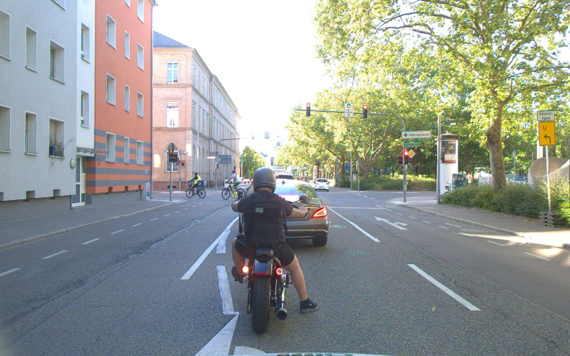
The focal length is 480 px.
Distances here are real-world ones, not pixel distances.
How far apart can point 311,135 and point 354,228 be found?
58.7m

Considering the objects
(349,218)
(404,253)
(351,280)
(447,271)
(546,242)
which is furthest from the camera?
(349,218)

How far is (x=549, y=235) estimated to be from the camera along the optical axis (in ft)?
42.0

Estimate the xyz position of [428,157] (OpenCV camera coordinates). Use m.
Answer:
(18.22, -2.26, 62.71)

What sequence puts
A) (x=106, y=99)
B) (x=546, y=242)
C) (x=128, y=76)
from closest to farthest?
1. (x=546, y=242)
2. (x=106, y=99)
3. (x=128, y=76)

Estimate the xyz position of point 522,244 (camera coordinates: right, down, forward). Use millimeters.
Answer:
(5686, 1602, 11677)

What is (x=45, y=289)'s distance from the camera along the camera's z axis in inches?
269

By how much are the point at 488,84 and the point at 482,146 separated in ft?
21.0

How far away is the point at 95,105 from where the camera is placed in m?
21.8

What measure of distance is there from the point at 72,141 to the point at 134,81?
9267 mm

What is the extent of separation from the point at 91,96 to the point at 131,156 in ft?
19.9

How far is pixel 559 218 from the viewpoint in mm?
14732

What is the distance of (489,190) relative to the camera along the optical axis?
829 inches

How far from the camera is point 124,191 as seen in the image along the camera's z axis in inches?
1047

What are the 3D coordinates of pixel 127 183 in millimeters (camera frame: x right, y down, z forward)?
(-8897, 454, 26309)

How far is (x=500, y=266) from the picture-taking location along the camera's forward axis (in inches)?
336

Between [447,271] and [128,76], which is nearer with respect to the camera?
[447,271]

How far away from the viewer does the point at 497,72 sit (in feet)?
68.9

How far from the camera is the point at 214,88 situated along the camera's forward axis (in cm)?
6291

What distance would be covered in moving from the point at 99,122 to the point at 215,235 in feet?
40.8

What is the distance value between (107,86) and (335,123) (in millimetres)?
39436

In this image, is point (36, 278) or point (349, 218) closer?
point (36, 278)

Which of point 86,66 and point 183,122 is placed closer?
point 86,66
